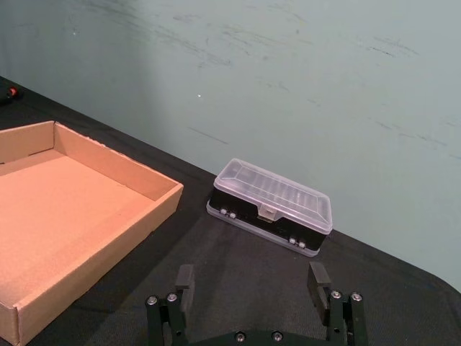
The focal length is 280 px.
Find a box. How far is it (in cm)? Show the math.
Pixel: (284, 212)
Edges: (214, 182), (330, 231)
Apparent size = √((330 − 214)² + (231 − 182)²) = 126 px
Actual size ≈ 15.2 cm
Depth = focal length × actual size / apparent size = 280 × 15.2 / 126 = 33.8 cm
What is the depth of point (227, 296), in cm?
26.6
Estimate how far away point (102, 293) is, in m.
0.228
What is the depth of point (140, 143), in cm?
47.1
